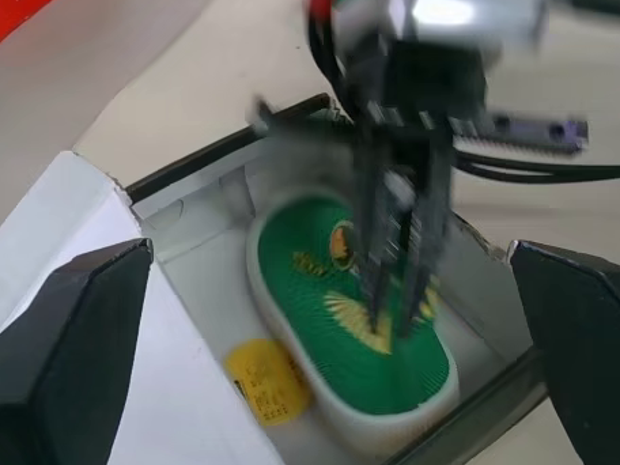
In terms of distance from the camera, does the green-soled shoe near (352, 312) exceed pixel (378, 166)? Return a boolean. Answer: True
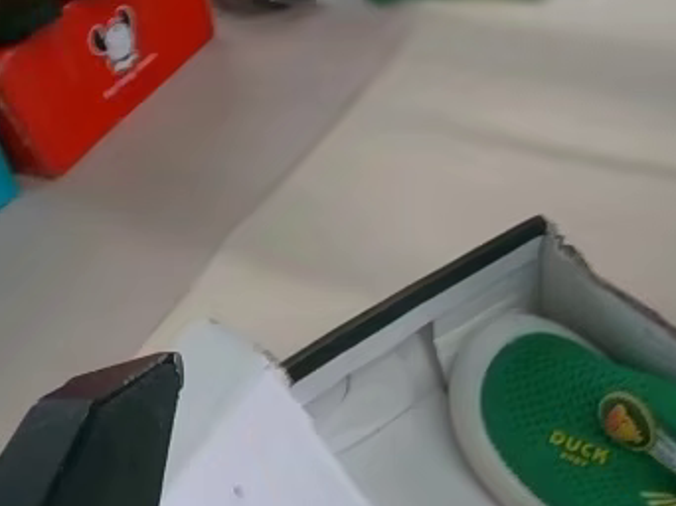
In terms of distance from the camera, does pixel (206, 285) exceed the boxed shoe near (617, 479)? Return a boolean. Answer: True
